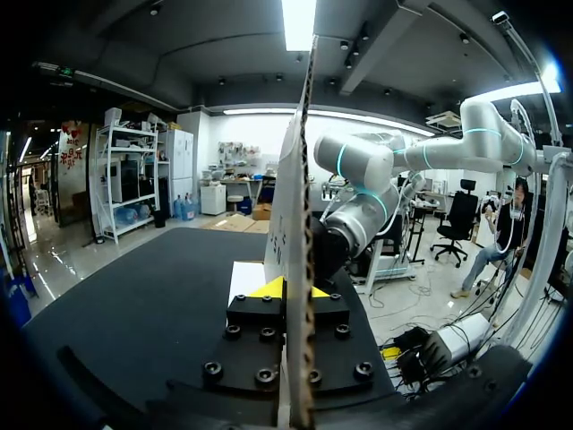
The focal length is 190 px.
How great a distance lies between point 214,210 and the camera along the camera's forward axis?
3767mm

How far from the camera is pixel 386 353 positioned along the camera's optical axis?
2.510 feet

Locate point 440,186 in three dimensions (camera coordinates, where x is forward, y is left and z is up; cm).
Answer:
(470.3, -497.3, 76.6)

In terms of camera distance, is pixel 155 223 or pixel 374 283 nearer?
pixel 374 283

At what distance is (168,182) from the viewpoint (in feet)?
11.05

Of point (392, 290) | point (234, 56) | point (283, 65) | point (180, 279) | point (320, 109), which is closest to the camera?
point (180, 279)

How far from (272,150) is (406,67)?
3.96 meters

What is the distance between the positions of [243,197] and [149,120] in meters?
2.68

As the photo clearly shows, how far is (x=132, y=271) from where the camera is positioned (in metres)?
0.36

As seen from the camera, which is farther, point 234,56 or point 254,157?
point 254,157

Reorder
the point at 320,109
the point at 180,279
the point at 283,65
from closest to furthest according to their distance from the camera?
the point at 180,279
the point at 283,65
the point at 320,109

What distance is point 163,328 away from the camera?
22.4 cm

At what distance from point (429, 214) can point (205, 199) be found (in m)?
6.37

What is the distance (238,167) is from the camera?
193.35 inches

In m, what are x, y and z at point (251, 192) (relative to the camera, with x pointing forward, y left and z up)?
(4.532, 0.902, 0.438)

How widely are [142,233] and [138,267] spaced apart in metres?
2.94

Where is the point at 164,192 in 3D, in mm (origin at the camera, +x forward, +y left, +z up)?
(3298, 2559, 372)

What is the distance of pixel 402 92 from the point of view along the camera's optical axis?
3.63m

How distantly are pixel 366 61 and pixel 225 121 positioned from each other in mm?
3993

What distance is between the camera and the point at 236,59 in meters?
2.91

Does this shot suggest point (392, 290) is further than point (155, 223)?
No

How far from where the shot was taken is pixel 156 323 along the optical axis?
228 mm

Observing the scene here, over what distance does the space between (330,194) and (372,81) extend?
150.22 inches
